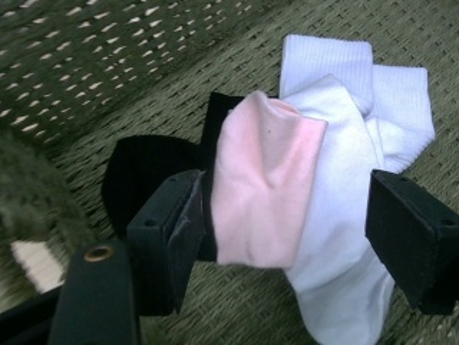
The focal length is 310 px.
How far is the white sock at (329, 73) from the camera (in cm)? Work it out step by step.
Real size: about 6.8 cm
Endpoints: (281, 69), (371, 78)
Apparent size = sqrt((371 - 281)^2 + (78 - 69)^2) = 90 px
Distance from the camera = focal length * real size / apparent size = 310 * 6.8 / 90 = 23.4 cm
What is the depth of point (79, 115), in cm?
22.2
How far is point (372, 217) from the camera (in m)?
0.099
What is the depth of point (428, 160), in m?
0.242
